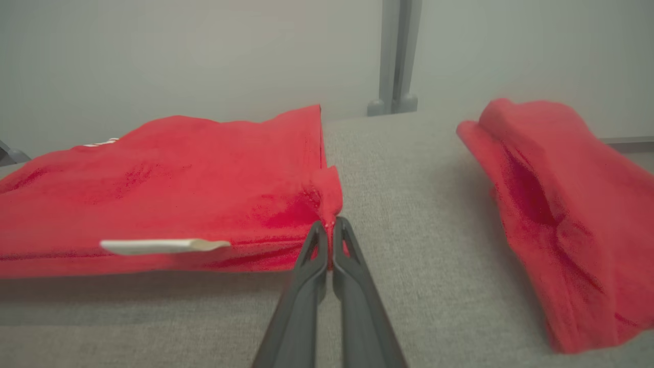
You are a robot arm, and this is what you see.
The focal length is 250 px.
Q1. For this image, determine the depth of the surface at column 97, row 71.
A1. 49.1 centimetres or so.

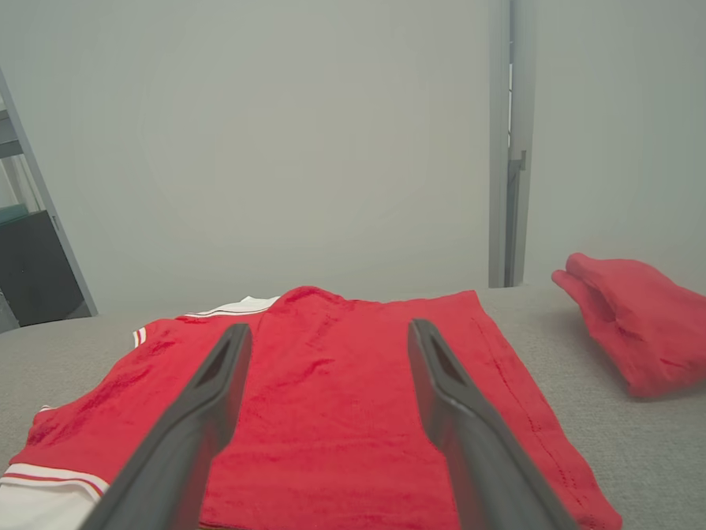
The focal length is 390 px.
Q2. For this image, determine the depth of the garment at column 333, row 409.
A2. 30.2 centimetres or so.

